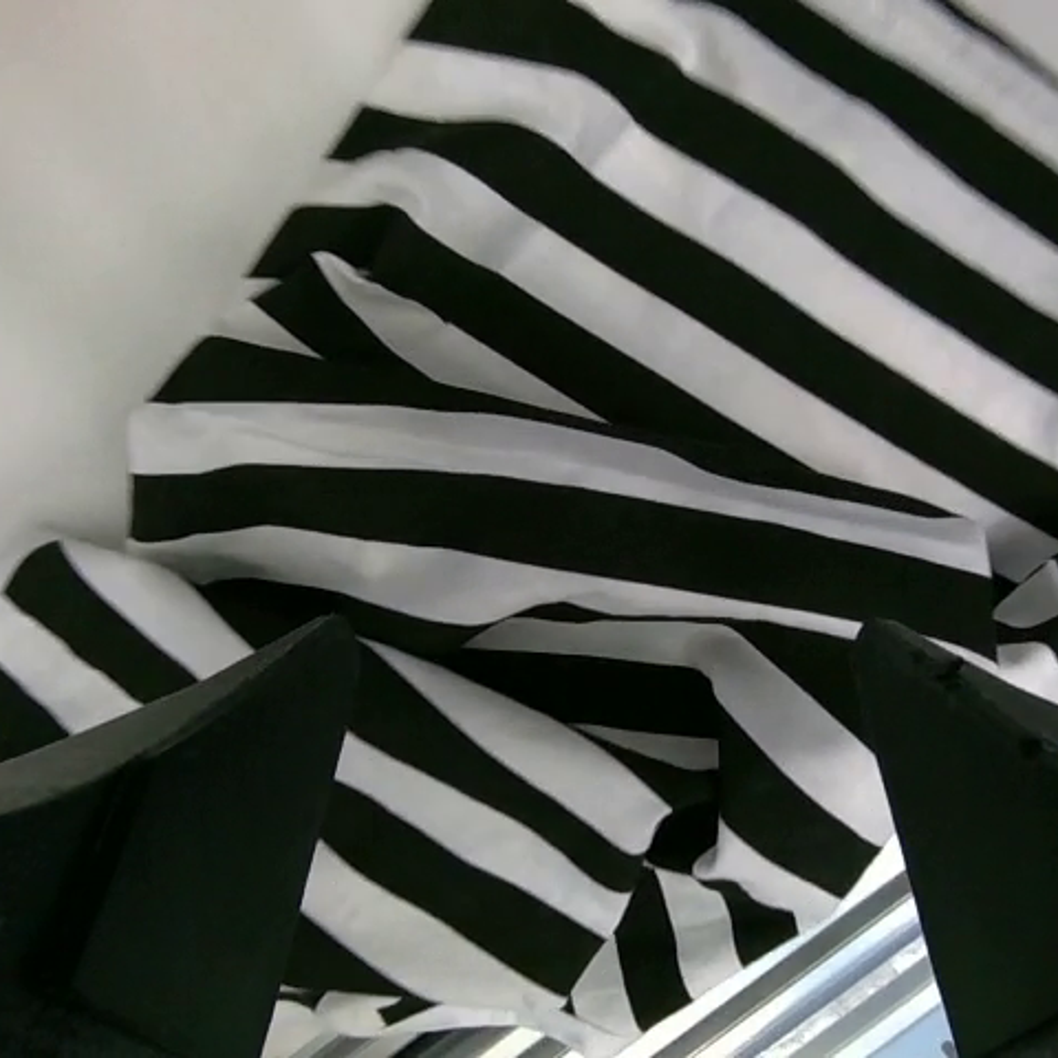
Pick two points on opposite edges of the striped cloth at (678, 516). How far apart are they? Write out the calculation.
Physical size ≈ 38.1 cm
Endpoints: (290, 1018), (1028, 64)
Apparent size = sqrt((1028 - 290)^2 + (1018 - 64)^2) = 1206 px
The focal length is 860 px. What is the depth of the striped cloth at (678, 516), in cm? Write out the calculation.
Depth = focal length * physical size / apparent size = 860 * 38.1 / 1206 = 27.2 cm
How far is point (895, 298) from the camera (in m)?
0.261
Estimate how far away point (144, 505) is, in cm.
22.3
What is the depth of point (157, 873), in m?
0.087
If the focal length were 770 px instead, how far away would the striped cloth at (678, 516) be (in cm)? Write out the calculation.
Depth = focal length * physical size / apparent size = 770 * 38.1 / 1206 = 24.3 cm
